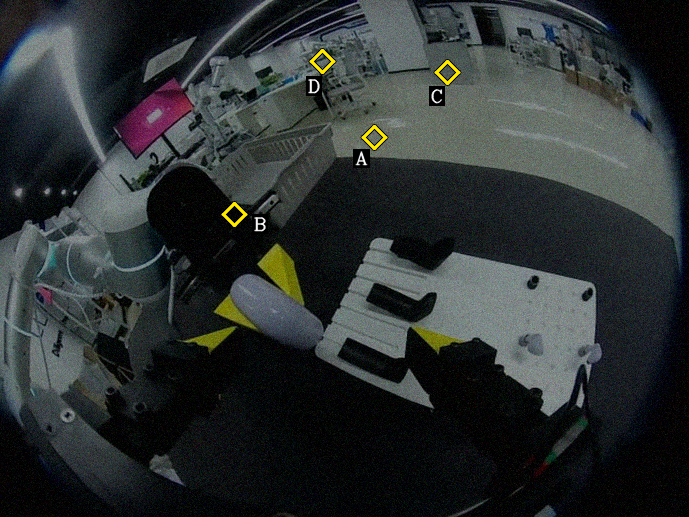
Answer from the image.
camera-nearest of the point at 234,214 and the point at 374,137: The point at 234,214.
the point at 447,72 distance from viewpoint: 2.38 meters.
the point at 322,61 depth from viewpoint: 3.40 meters.
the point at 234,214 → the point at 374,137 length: 2.28 meters.
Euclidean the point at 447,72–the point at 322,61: 2.46 meters.
